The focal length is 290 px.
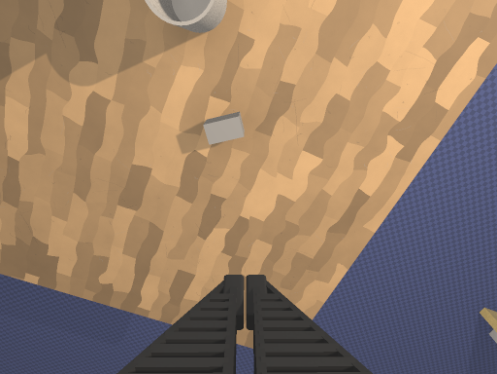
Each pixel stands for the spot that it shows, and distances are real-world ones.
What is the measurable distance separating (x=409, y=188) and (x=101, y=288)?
48.75 inches

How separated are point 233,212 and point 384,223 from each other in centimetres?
111.6

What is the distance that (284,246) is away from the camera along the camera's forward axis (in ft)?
1.560

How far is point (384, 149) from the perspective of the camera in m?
0.405

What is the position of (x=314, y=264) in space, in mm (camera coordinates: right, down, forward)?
(112, 130, 490)

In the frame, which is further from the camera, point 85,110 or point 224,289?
point 85,110

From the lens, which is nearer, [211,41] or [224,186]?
[211,41]

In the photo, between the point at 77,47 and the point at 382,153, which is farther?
the point at 382,153

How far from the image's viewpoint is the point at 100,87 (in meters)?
0.374

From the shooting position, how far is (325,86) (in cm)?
37.1

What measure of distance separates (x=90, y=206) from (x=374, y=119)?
17.03 inches

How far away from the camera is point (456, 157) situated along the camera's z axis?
120.8cm

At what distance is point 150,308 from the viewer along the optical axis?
536mm

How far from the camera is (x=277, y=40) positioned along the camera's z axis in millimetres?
349

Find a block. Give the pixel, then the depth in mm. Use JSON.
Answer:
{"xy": [224, 127], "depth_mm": 362}

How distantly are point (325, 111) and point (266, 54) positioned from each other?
106 millimetres

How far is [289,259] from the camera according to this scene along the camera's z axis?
19.14 inches

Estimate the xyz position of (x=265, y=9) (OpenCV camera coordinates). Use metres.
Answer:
(0.020, -0.206, 0.336)
